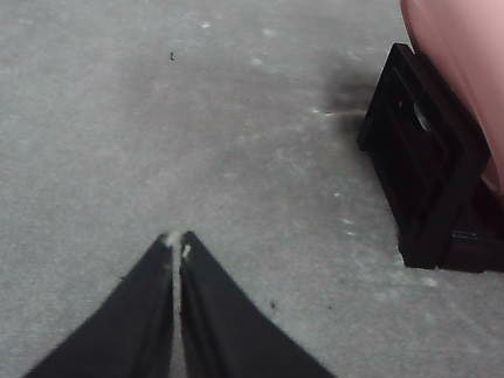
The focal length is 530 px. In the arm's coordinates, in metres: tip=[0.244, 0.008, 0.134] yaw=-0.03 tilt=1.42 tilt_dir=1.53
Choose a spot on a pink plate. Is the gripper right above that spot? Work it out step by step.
Pink plate: pixel (470, 13)
Spot straight below the gripper: below the image
Gap right in the image ~ 0.118 m
Gap up in the image ~ 0.123 m
Image right, in the arm's axes = (cos(yaw), sin(yaw)) = (cos(-0.03), sin(-0.03)) = (1.000, -0.030)
Image up, in the arm's axes = (-sin(yaw), cos(yaw)) = (0.030, 1.000)
Move = gap right * image right + gap up * image up = 0.118 * (1.000, -0.030) + 0.123 * (0.030, 1.000) = (0.122, 0.119) m
New position = tip + move = (0.244, 0.008) + (0.122, 0.119) = (0.366, 0.127) m
Distance to move = sqrt(0.122**2 + 0.119**2) = 0.170 m
Lined up (within 0.02 m)? 0.170 >= 0.02, so no
